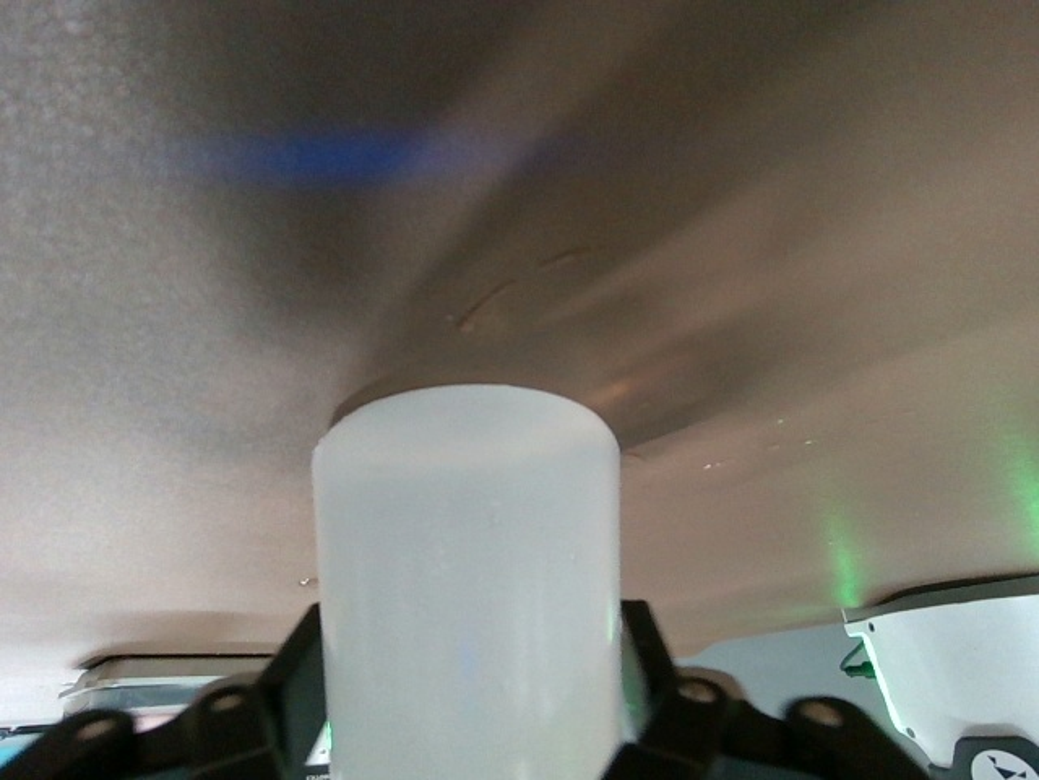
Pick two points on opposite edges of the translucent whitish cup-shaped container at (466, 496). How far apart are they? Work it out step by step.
Physical size ≈ 6.2 cm
Edges: (320, 585), (617, 581)
Size in pixels = sqrt((617 - 320)^2 + (585 - 581)^2) = 297 px
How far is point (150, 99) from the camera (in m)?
0.063
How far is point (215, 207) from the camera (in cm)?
7.7
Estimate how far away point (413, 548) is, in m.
0.116
